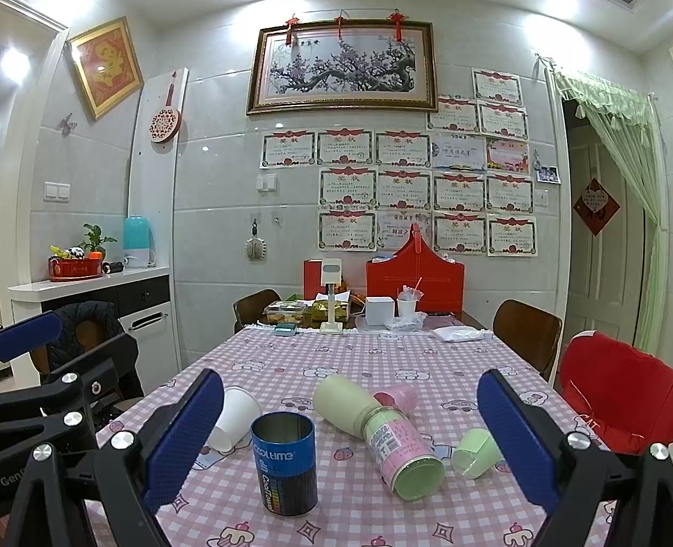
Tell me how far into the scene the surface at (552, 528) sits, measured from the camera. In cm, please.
roughly 4.0 centimetres
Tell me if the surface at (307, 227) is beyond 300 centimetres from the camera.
no
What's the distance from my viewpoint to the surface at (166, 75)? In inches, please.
roughly 61.2 inches
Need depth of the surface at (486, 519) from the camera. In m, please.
roughly 0.263 metres
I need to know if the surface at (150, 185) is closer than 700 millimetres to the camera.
no
